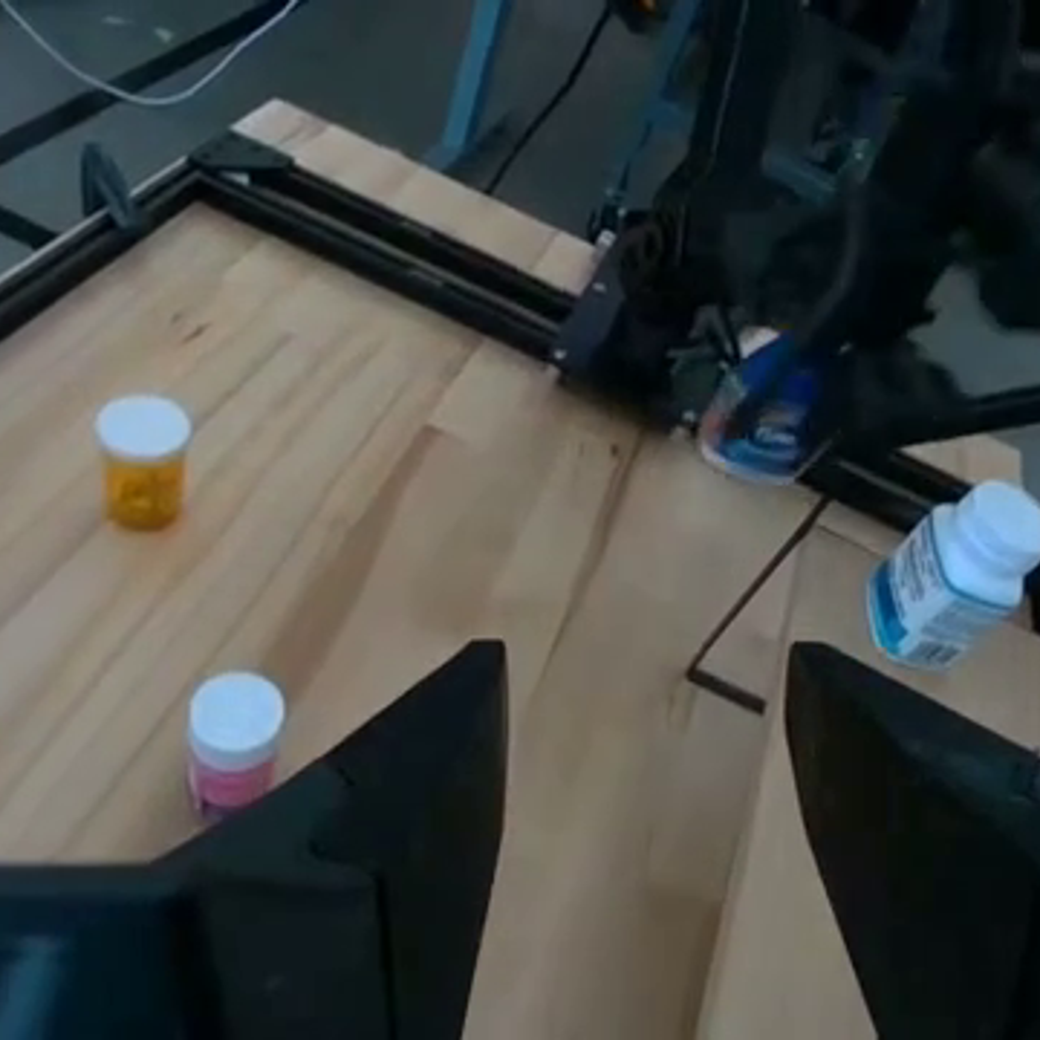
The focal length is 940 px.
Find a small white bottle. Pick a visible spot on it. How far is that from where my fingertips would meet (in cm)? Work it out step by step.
Where the fingertips would meet: at (656, 692), depth ~ 11.0 cm
Small white bottle: at (946, 590), depth ~ 39.6 cm
Ahead = object depth - fingertip depth = 39.6 - 11.0 = 28.6 cm
Right of the fingertips ~ 14.9 cm
Down from the fingertips ~ 0.7 cm
Distance = sqrt(ahead**2 + right**2 + down**2) = sqrt(28.6**2 + 14.9**2 + 0.7**2) = 32.3 cm
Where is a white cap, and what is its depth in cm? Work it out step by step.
Position in the image: (238, 709)
Edges: (236, 674), (236, 769)
Size in the image = 769 - 674 = 95 px
Physical size ~ 4.0 cm
Depth = focal length * physical size / size in the image = 940 * 4.0 / 95 = 39.6 cm
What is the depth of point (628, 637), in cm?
58.7
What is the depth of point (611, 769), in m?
0.523
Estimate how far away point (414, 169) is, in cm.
86.2
